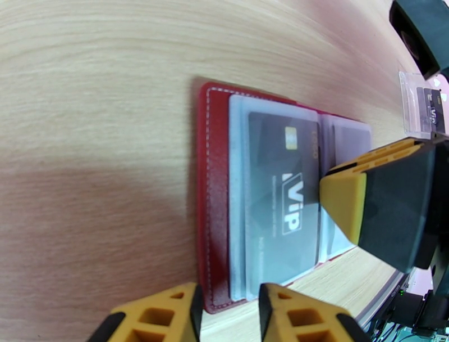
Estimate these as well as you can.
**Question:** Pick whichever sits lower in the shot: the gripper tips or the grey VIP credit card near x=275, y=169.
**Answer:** the gripper tips

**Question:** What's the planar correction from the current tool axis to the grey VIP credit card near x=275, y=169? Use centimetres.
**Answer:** right by 2.0, up by 3.7

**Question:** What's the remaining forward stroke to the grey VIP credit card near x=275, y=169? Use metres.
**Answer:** 0.040

